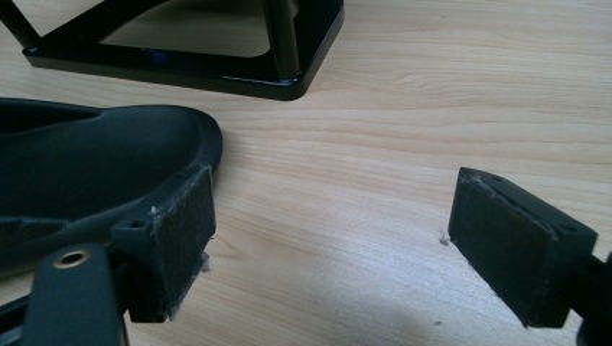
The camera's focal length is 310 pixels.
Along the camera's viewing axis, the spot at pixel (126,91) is 9.6 in out.
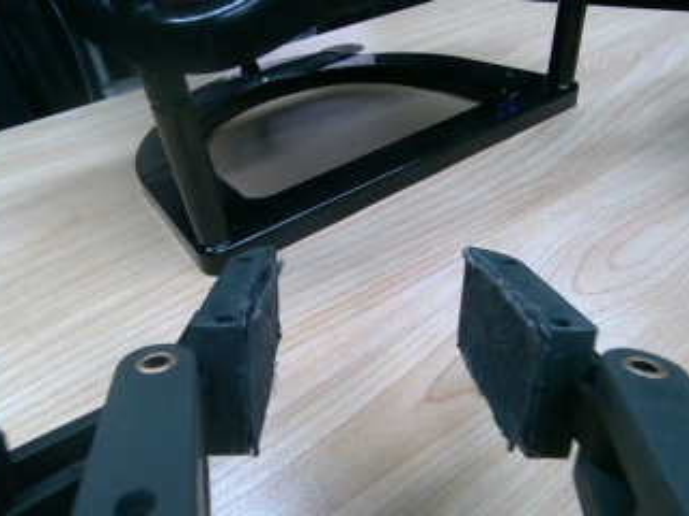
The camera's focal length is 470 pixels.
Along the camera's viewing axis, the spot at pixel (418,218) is 9.2 in out.
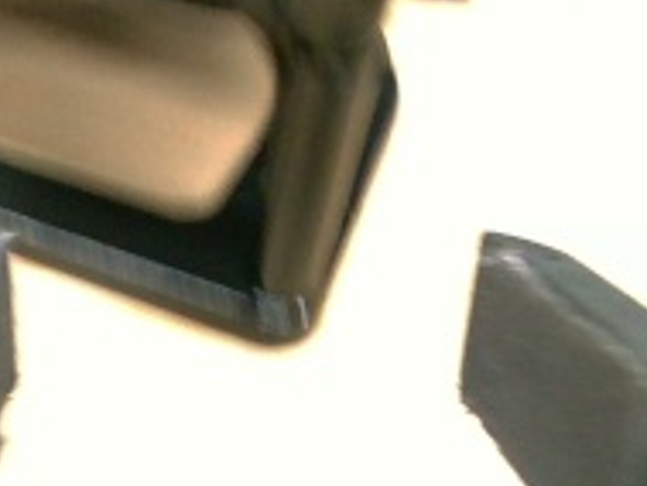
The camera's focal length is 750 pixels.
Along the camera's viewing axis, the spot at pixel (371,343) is 7.8 in out.
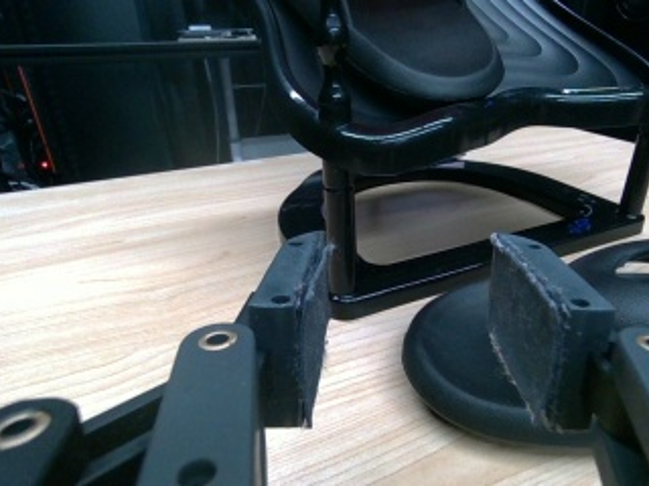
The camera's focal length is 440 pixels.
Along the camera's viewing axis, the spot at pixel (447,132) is 8.4 in out.
